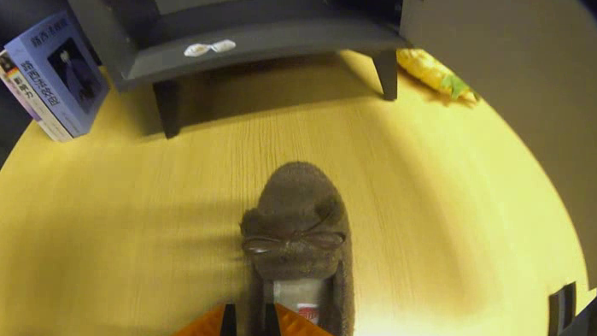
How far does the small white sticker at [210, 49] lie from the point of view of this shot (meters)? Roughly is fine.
0.28 m
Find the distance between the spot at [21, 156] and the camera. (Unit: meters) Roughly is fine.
0.34 m
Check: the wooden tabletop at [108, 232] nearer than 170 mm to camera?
no
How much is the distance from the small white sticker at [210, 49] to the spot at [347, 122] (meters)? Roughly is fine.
0.20 m
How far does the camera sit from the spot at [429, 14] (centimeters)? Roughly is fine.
23 cm
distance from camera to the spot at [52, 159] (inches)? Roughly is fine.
13 in
